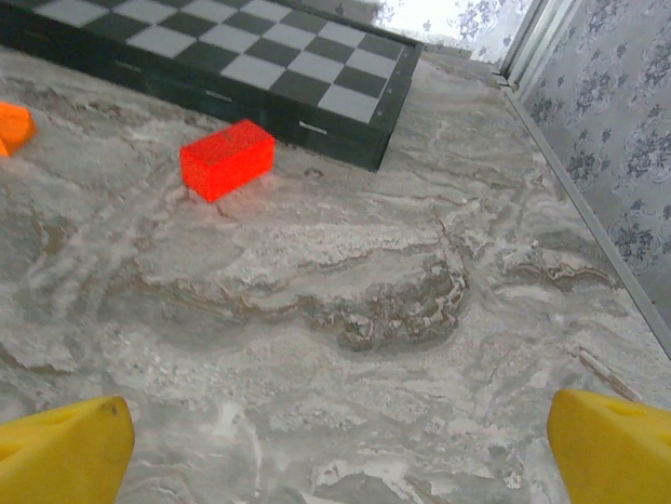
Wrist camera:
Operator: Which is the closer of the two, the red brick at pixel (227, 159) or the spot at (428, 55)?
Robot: The red brick at pixel (227, 159)
